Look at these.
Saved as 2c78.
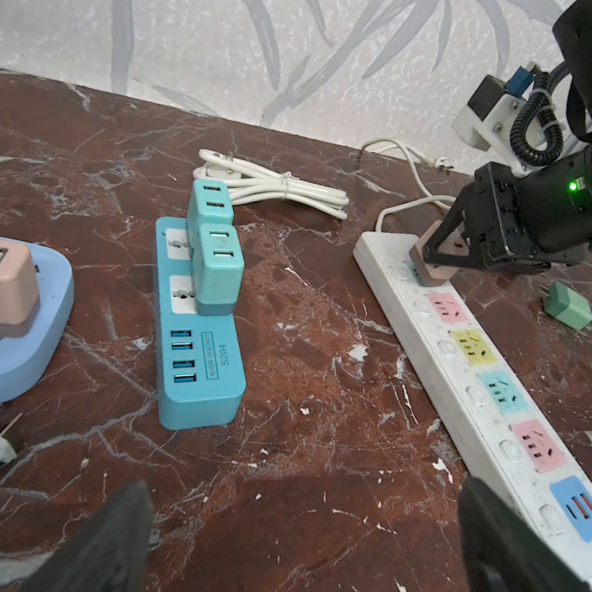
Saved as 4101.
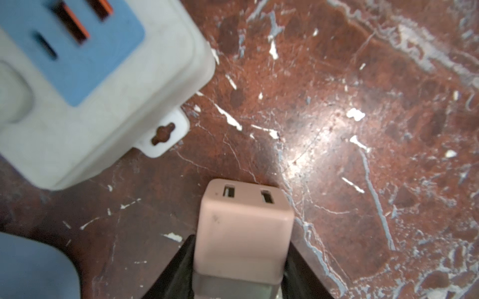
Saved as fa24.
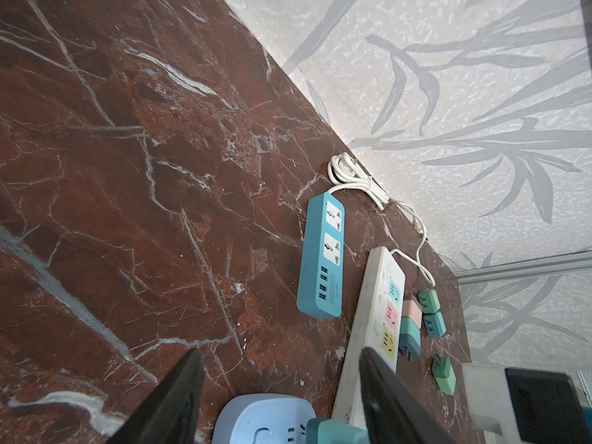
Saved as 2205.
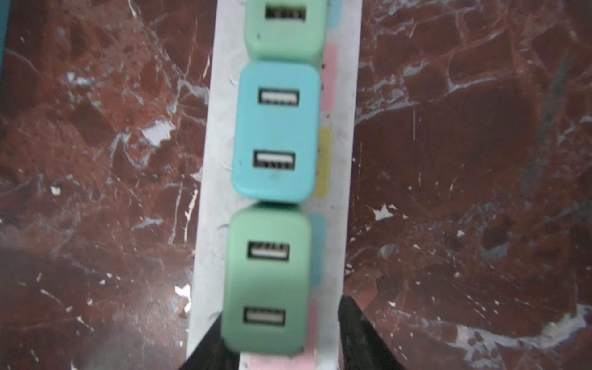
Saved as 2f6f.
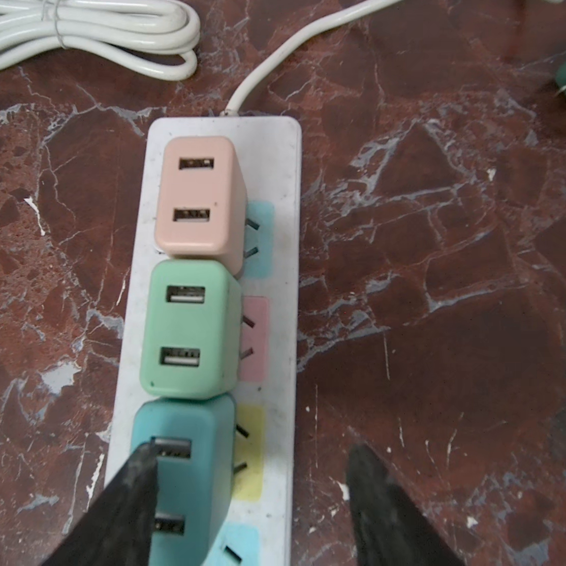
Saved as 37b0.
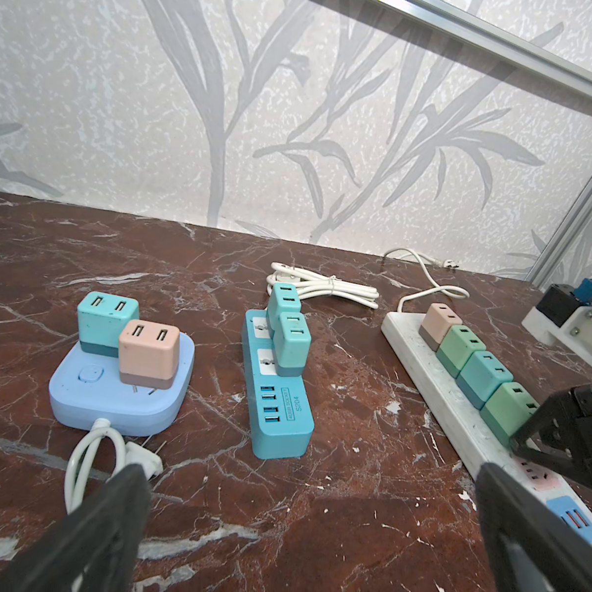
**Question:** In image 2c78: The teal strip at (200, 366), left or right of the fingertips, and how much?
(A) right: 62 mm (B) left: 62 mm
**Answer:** (B)

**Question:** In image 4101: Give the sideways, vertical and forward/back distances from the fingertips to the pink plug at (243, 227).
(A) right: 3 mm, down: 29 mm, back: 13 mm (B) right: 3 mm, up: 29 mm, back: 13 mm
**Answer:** (B)

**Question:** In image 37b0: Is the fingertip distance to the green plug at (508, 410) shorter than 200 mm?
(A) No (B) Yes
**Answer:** (A)

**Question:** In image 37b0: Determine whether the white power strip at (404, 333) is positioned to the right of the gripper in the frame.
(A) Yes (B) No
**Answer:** (A)

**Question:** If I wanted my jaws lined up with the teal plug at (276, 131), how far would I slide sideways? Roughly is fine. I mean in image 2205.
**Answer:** left: 2 mm

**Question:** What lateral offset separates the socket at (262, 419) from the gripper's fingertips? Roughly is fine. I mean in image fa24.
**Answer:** left: 14 mm

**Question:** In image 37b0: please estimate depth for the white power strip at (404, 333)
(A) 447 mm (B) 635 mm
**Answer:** (A)

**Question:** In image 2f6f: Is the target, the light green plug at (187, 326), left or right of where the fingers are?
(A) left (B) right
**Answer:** (A)

